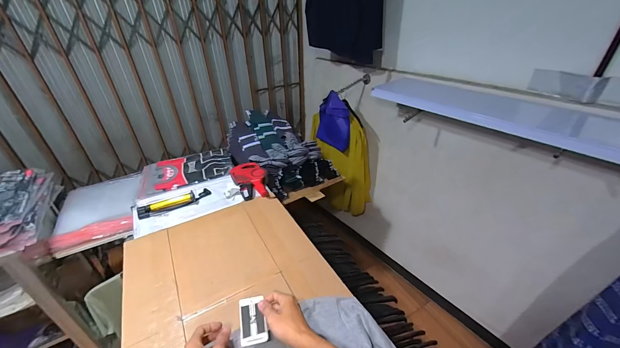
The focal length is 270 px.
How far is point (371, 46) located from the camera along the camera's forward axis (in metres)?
1.413

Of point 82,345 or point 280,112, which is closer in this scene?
point 82,345

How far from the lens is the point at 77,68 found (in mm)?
1602

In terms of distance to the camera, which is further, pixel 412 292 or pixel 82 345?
pixel 412 292

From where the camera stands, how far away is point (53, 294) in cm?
88.7

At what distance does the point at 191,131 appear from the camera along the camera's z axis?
2.066 m

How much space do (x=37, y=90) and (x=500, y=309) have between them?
2830 mm

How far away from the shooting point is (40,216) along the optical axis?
0.878m

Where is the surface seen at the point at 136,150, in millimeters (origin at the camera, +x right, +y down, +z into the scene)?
(-1253, -170, 1937)

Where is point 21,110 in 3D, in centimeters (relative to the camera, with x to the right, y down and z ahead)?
(-169.2, -37.1, 157.7)

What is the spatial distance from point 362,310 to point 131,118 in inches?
77.34

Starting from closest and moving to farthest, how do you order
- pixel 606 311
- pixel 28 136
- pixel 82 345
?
1. pixel 606 311
2. pixel 82 345
3. pixel 28 136

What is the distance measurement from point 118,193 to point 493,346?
2.034m

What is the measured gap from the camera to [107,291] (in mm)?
1093

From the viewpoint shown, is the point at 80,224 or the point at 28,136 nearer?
the point at 80,224

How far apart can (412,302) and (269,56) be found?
6.635ft

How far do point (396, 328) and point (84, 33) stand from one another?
2167 mm

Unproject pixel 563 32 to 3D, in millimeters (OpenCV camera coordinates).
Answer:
(988, -553, 1046)

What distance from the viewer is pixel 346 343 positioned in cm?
55.6

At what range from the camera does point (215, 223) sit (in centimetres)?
91.7

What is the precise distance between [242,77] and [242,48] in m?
0.204

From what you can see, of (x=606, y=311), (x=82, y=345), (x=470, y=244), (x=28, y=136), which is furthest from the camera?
(x=28, y=136)

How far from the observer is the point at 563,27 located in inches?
40.95
